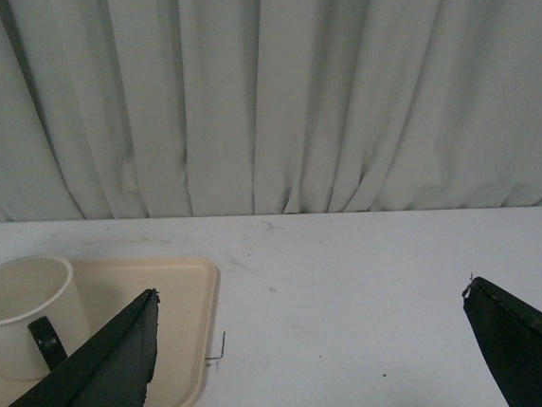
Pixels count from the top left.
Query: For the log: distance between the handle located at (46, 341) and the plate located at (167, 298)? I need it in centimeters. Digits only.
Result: 15.8
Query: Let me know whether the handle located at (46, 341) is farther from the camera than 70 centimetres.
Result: No
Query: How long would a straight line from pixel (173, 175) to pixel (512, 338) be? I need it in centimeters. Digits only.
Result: 51.8
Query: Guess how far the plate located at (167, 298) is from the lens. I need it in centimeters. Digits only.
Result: 45.9
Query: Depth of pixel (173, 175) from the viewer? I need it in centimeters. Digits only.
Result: 55.5
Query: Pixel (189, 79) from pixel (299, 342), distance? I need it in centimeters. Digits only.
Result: 33.4
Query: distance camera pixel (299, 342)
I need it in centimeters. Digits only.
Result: 40.4
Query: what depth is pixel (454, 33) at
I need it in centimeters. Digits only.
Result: 46.1
